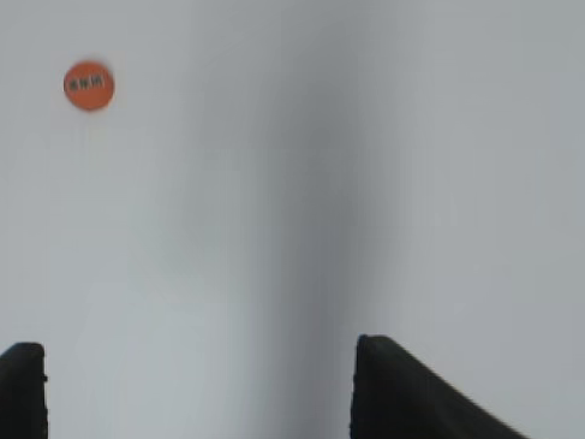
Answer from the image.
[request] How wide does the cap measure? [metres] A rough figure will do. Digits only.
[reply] 0.03
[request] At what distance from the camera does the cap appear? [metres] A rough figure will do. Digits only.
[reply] 0.39
